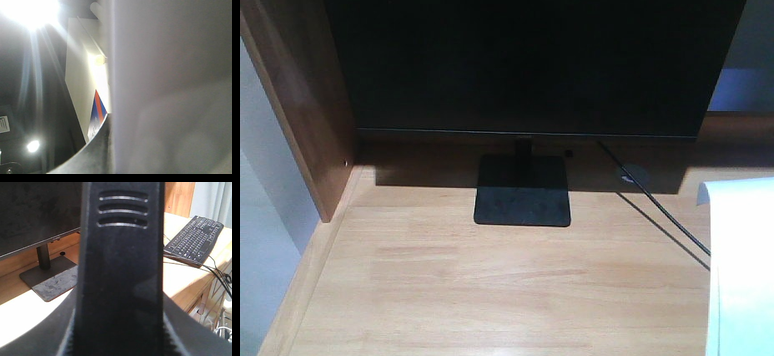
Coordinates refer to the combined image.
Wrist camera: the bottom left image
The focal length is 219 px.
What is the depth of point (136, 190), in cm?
8.4
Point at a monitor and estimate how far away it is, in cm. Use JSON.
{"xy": [33, 201], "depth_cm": 56.6}
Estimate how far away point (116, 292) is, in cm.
7.6
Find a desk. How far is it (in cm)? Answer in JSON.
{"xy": [188, 285], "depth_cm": 69.8}
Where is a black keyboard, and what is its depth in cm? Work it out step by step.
Pixel: (195, 237)
Endpoints: (178, 232), (212, 248)
Span in the image = sqrt((212 - 178)^2 + (248 - 232)^2) = 38 px
Physical span ≈ 15.5 cm
Distance from the camera = focal length * physical span / span in the image = 219 * 15.5 / 38 = 89.3 cm
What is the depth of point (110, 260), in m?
0.08
